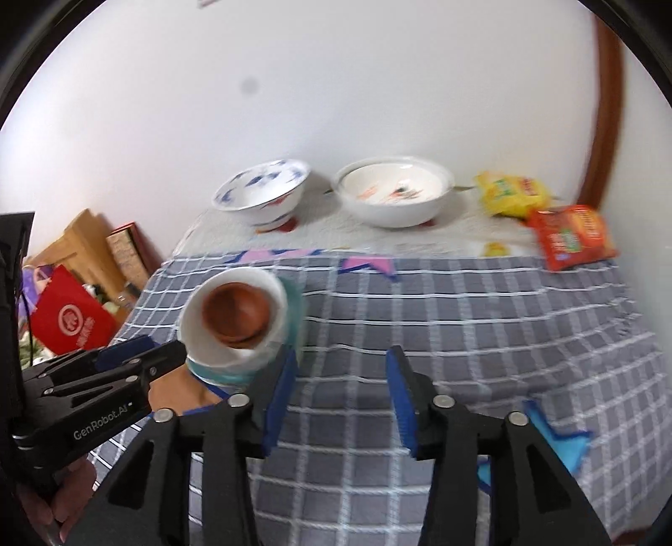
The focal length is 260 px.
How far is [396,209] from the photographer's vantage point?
341 millimetres

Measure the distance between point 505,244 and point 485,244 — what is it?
3.9cm

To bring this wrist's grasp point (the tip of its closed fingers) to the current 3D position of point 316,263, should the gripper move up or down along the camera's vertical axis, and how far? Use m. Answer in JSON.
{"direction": "up", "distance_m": 0.067}

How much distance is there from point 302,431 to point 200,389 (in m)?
0.134

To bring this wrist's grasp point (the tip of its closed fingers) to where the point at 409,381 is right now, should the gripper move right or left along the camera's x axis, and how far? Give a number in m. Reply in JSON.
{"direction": "right", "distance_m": 0.023}

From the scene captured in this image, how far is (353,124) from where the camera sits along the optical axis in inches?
16.77

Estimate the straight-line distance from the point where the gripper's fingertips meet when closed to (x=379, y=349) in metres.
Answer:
0.152

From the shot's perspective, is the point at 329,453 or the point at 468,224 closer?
the point at 329,453

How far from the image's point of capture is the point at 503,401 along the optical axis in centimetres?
20.7

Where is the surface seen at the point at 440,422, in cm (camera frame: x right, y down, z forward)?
(3.1, 4.3, 6.9)

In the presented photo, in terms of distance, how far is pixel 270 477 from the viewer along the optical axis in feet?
0.617

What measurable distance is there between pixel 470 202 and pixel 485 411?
38.8 cm

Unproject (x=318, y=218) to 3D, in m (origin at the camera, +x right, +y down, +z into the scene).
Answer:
(-0.042, -0.123, 0.458)

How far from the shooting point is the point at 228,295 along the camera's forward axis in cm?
26.7

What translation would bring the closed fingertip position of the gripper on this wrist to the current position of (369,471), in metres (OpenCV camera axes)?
(0.024, 0.130, 0.059)

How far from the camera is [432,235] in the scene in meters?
0.381

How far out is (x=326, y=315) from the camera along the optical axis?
0.310 metres

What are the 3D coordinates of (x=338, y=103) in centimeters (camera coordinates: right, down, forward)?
(-0.5, -34.0, 39.5)

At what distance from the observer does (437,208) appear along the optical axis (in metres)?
0.357

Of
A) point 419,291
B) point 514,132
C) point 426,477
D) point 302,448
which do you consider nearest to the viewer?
point 426,477

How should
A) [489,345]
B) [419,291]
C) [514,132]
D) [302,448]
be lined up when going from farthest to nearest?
1. [514,132]
2. [419,291]
3. [489,345]
4. [302,448]

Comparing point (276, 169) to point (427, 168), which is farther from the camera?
point (276, 169)

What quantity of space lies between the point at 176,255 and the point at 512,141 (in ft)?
2.432

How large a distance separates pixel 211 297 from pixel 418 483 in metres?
0.276

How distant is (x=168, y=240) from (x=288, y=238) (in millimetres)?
483

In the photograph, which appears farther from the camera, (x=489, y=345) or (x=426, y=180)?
(x=426, y=180)

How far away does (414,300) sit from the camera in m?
0.309
